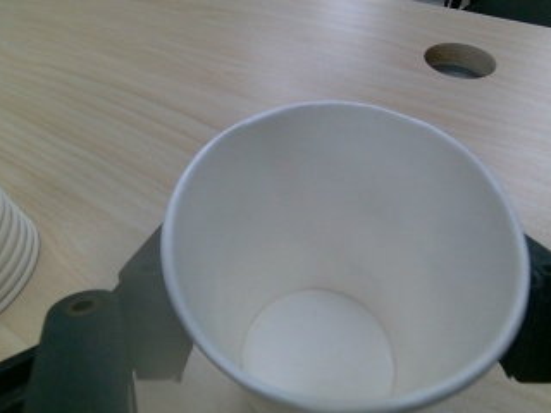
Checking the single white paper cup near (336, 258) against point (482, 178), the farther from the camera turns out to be the single white paper cup near (336, 258).
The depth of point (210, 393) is 0.13 meters.
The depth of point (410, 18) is 0.31 meters.
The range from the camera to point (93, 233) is 0.18 meters.
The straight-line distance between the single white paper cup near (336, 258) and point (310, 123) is 0.04 meters.
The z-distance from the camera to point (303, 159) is 0.09 meters.
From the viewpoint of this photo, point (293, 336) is 0.11 meters away.
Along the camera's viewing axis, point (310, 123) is 0.09 meters out.
